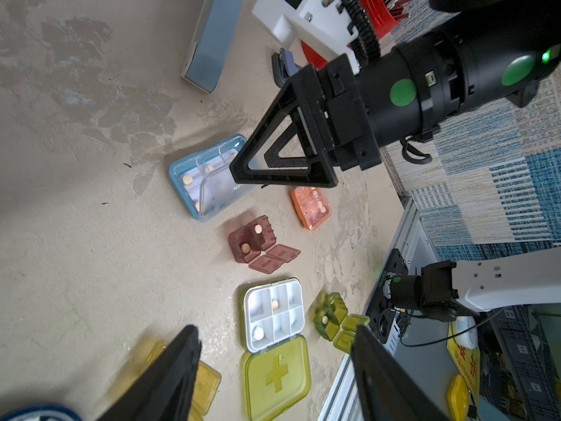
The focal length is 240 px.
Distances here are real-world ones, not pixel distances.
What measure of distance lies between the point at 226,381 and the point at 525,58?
0.338m

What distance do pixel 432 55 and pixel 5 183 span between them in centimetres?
30.5

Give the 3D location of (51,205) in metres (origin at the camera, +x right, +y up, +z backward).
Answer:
(-0.183, 0.004, -0.185)

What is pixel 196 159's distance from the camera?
259mm

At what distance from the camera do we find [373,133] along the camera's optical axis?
141 millimetres

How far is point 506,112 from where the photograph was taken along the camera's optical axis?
0.489m

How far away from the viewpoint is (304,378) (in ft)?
1.046

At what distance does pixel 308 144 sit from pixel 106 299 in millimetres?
204

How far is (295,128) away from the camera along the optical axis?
0.503 feet

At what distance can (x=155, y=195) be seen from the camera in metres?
0.238

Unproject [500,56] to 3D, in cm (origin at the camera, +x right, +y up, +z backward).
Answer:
(12.4, 8.1, -13.1)

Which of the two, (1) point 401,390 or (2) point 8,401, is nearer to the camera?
(1) point 401,390

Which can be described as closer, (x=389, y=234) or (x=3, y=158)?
(x=3, y=158)

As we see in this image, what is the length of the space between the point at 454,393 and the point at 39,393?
819 millimetres

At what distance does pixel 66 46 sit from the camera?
209mm

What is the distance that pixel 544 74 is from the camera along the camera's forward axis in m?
0.134

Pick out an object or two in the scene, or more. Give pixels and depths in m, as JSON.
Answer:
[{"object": "long pale-blue case", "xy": [208, 47], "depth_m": 0.255}]

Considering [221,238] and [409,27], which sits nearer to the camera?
[221,238]
